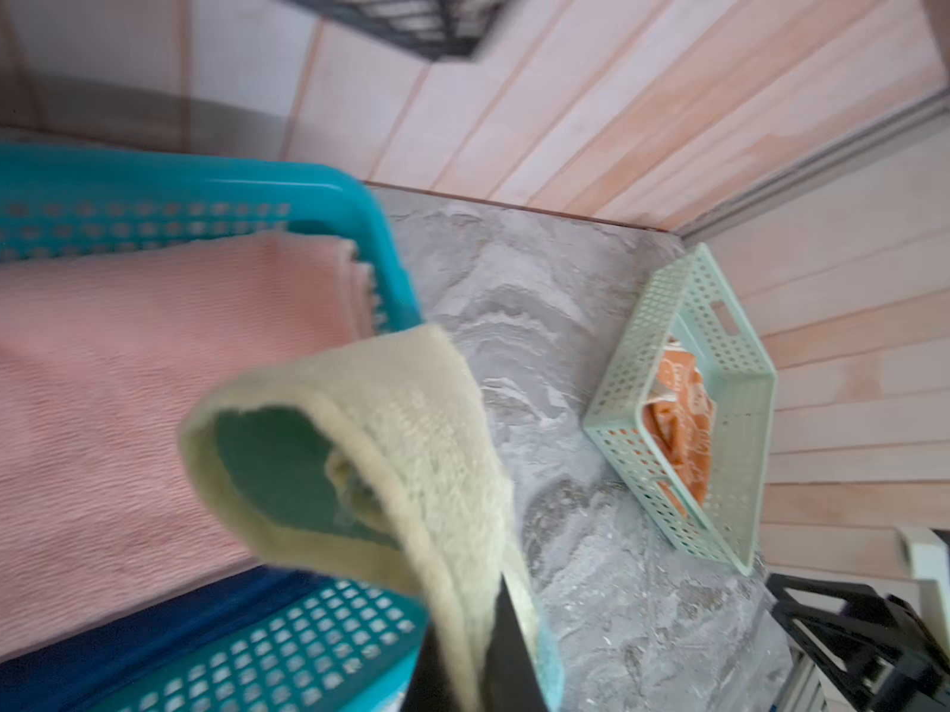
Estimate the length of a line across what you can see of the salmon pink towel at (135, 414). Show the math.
Physical span ~ 16.4 cm
Edges: (117, 254), (156, 599)
Apparent span = sqrt((156 - 117)**2 + (599 - 254)**2) = 347 px
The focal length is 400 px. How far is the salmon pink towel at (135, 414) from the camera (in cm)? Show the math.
Distance from the camera = focal length * physical span / apparent span = 400 * 16.4 / 347 = 18.9 cm
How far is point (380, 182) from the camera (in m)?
0.384
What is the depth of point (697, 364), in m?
0.659
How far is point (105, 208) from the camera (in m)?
0.184
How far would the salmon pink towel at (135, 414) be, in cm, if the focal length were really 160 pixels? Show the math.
Distance from the camera = focal length * physical span / apparent span = 160 * 16.4 / 347 = 7.6 cm
